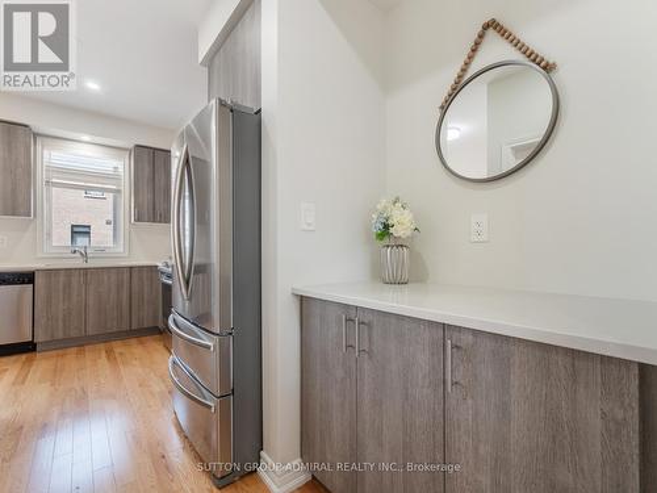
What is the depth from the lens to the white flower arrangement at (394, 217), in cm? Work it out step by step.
Edges: (371, 228), (418, 228)
Real size parallel to the image plane ≈ 24.7 cm
Size in pixels = 418 − 371 = 47 px
Focal length ≈ 300 px
Distance = focal length × real size ÷ size in pixels = 300 × 24.7 ÷ 47 = 157.7 cm
